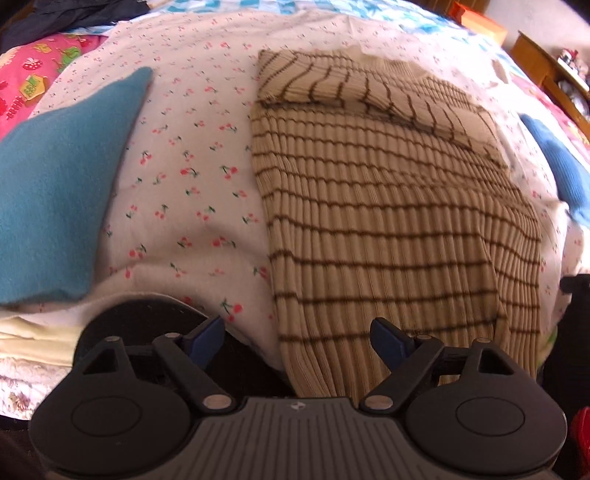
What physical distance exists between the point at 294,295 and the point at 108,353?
4.85 inches

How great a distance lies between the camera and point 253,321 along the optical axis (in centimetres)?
17.8

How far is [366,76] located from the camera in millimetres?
331

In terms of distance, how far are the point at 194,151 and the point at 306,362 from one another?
0.215m

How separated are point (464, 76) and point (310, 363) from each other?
583 mm

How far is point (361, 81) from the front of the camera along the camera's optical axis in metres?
0.288

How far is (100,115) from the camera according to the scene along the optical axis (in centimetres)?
19.9

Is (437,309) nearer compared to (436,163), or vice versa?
(437,309)

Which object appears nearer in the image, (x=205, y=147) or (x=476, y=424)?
(x=476, y=424)

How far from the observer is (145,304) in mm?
162

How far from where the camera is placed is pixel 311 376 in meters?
0.165

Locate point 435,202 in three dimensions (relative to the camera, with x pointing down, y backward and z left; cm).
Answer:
(-4.8, -22.3, -12.6)

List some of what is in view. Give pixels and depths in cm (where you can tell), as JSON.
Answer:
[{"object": "pink patterned fabric", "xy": [33, 78]}, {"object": "teal cloth", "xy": [55, 192]}, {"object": "white cherry-print sheet", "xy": [184, 177], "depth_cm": 22.1}]

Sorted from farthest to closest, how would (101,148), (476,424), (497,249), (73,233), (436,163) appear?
1. (436,163)
2. (497,249)
3. (101,148)
4. (73,233)
5. (476,424)

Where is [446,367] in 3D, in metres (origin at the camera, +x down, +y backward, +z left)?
(0.038, -0.079, -0.052)

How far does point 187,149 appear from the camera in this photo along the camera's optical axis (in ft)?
0.801

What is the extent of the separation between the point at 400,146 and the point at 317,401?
28.5 centimetres

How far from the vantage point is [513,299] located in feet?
0.700
